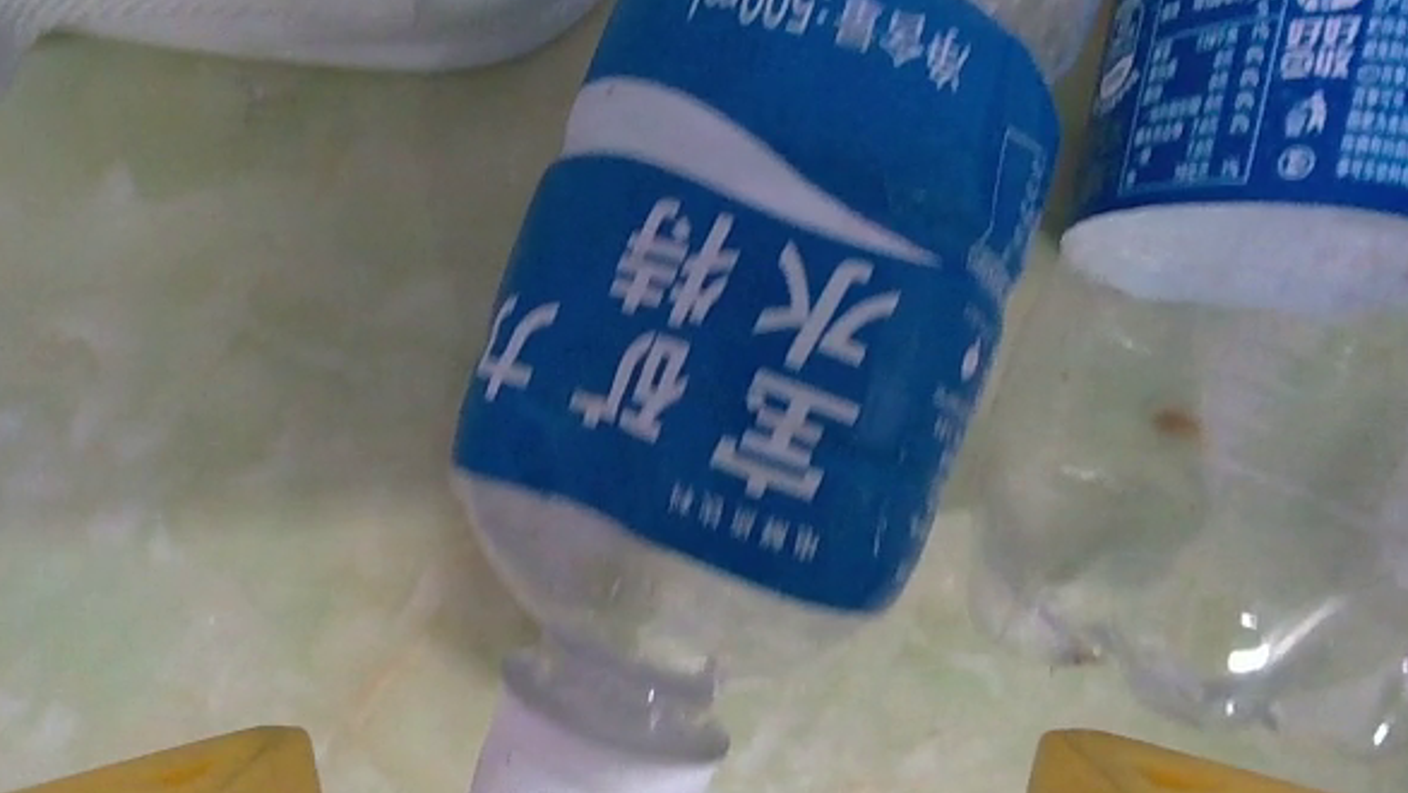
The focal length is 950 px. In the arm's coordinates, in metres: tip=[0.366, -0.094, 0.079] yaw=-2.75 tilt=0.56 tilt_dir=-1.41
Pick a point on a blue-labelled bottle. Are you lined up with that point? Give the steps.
Blue-labelled bottle: at (758, 328)
Going straight down, the gripper lands at: (650, 673)
Error right in the image ≈ 0.009 m
Error up in the image ≈ 0.040 m
Image right, in the arm's axes = (cos(yaw), sin(yaw)) = (cos(-2.75), sin(-2.75)) = (-0.924, -0.382)
Image up, in the arm's axes = (-sin(yaw), cos(yaw)) = (0.382, -0.924)
Move = error right × image right + error up × image up = 0.009 × (-0.924, -0.382) + 0.040 × (0.382, -0.924) = (0.007, -0.040) m
Goal = tip + move = (0.366, -0.094) + (0.007, -0.040) = (0.373, -0.134) m
Length of the move = √(0.007² + (-0.040)²) = 0.041 m
Lined up (within 0.02 m)? 0.041 ≥ 0.02, so no
